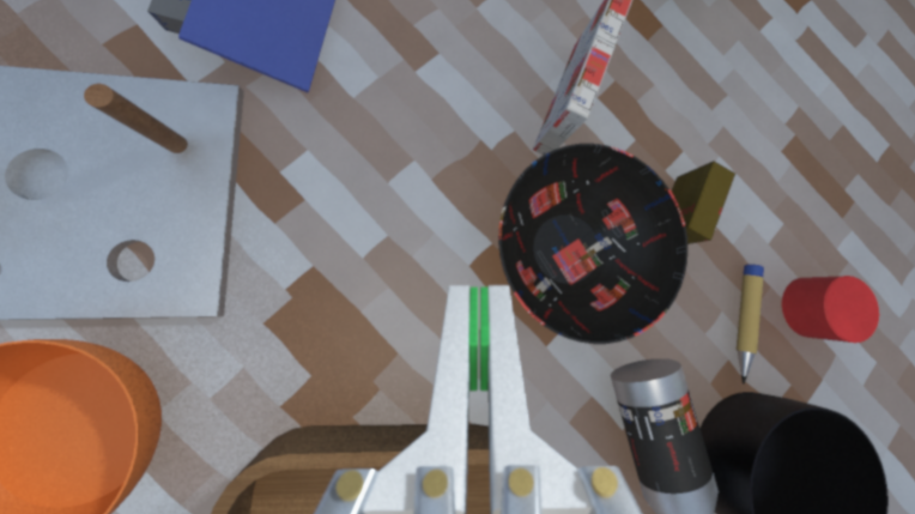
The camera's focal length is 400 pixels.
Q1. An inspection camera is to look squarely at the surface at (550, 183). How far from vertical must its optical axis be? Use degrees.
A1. 52

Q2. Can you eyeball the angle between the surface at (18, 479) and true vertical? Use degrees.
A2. 90

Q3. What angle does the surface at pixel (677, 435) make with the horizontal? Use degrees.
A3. 8

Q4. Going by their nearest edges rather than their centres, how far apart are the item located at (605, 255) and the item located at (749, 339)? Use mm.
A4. 92

